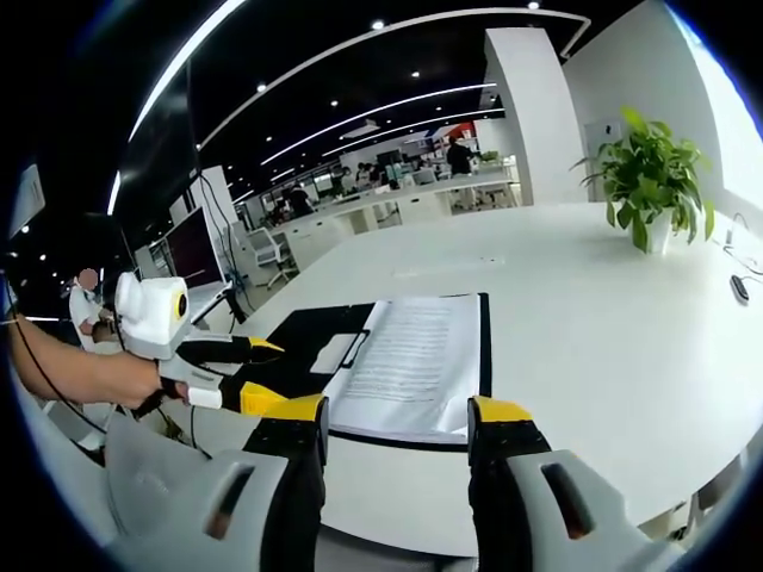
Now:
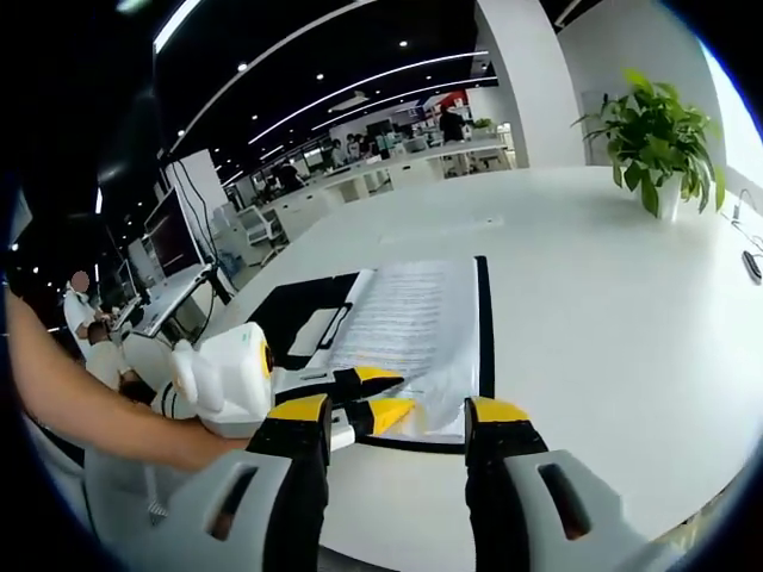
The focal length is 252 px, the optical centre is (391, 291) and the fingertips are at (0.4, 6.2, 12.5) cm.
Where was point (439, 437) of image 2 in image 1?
[444, 438]
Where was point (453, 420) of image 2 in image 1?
[459, 426]
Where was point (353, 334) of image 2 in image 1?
[371, 354]
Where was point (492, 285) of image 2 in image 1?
[493, 317]
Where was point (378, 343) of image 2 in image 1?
[394, 362]
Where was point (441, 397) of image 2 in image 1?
[448, 406]
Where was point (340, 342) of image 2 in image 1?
[360, 362]
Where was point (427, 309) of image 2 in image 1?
[437, 336]
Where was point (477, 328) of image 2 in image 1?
[478, 353]
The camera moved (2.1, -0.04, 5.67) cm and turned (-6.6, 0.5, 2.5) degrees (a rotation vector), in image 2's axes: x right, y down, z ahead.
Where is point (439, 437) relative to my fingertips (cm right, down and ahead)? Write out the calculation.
Same point in image 1: (444, 438)
Lens distortion: too large to triangulate
Depth: about 18.4 cm
Right of the camera: about 4.0 cm
Down from the camera: about 12.3 cm
From the fingertips = (right, down, depth) - fingertips = (4.0, 12.3, 18.4) - (0.4, 6.2, 12.5) = (3.6, 6.1, 5.9) cm
Between the fingers? no
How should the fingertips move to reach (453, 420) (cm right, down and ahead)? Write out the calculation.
Same point in image 1: (459, 426)
Lens distortion: too large to triangulate
Depth: about 19.0 cm
Right of the camera: about 5.3 cm
Down from the camera: about 11.0 cm
From the fingertips = (right, down, depth) - fingertips = (5.3, 11.0, 19.0) - (0.4, 6.2, 12.5) = (4.9, 4.8, 6.5) cm
Between the fingers? no
